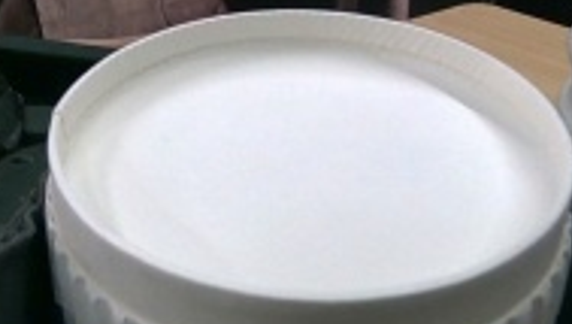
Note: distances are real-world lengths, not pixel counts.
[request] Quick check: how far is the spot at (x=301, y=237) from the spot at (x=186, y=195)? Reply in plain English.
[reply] Straight-line distance, the spot at (x=301, y=237) to the spot at (x=186, y=195): 1.3 cm.
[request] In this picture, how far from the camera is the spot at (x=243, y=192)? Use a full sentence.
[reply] By my estimate, the spot at (x=243, y=192) is 6.9 cm from the camera.
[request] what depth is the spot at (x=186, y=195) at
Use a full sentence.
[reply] The distance from the camera to the spot at (x=186, y=195) is 6.9 cm.
